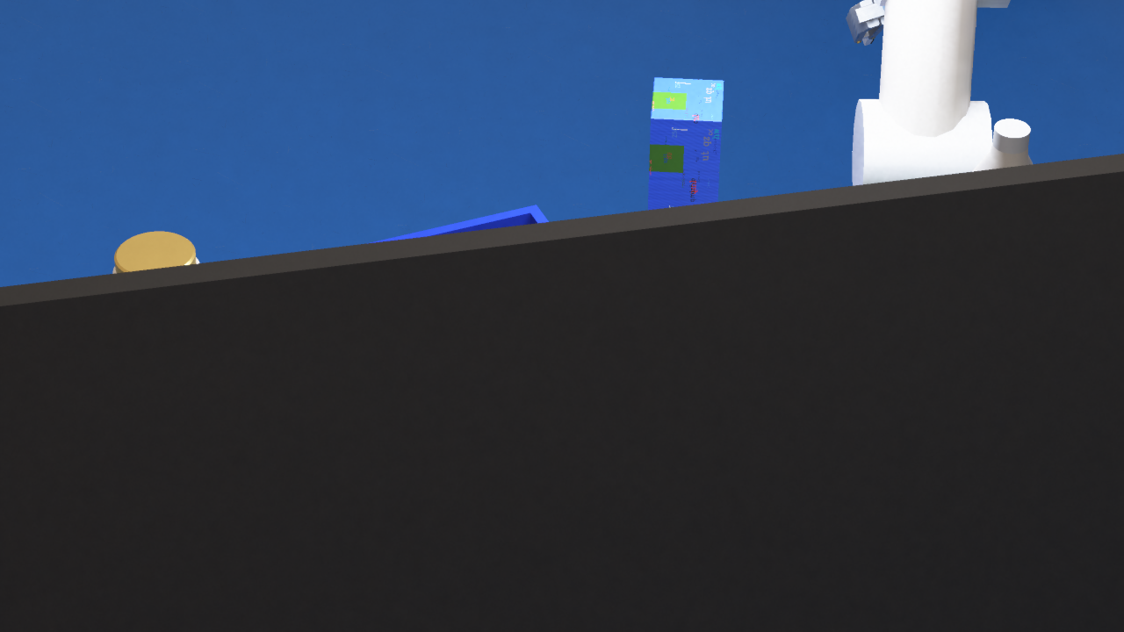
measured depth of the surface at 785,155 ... 4.08 meters
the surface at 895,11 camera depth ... 2.30 meters
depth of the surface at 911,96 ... 2.32 meters
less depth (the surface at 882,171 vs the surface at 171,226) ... The surface at 882,171
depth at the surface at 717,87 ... 2.39 meters
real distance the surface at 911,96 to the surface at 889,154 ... 0.06 meters
